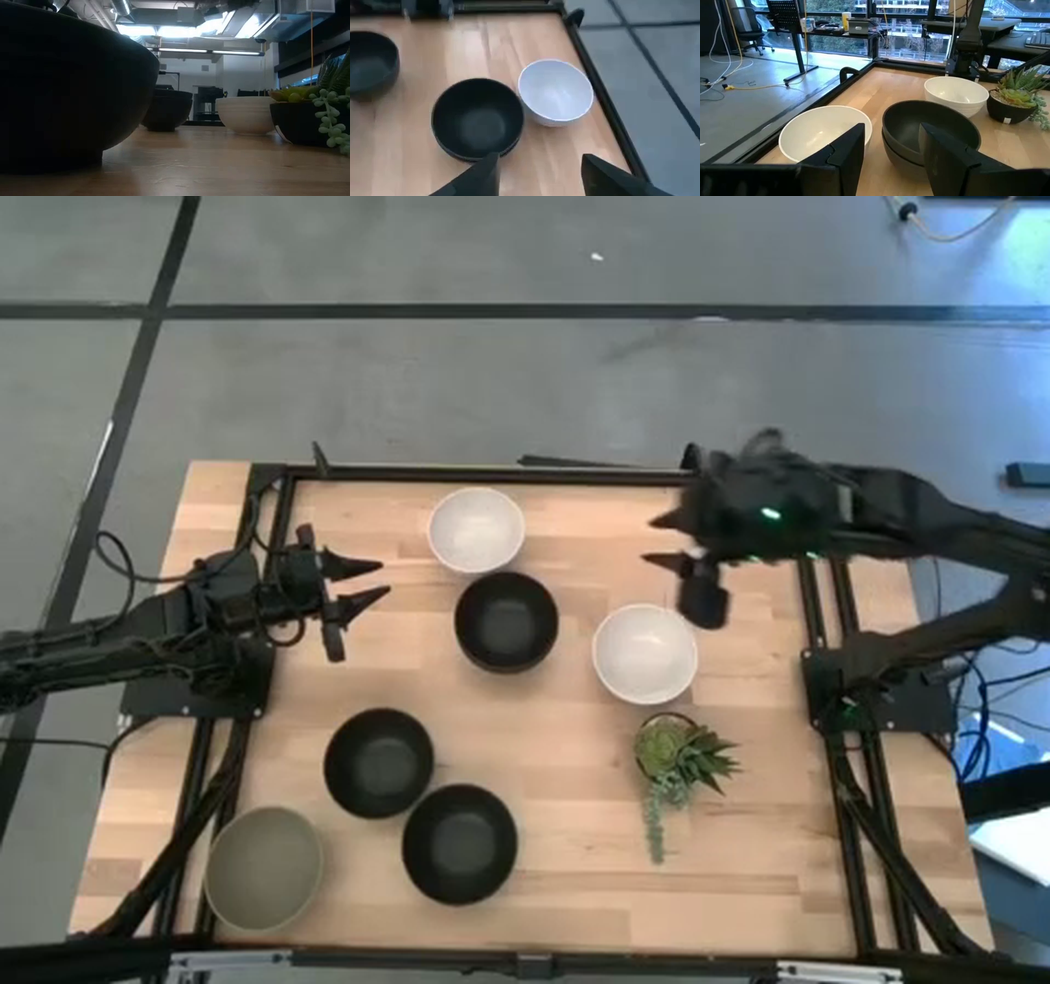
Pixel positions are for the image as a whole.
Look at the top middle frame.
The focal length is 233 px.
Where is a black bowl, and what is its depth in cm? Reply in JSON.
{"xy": [477, 116], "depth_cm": 44.1}
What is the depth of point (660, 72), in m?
2.04
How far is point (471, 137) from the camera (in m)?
0.42
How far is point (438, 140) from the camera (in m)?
0.36
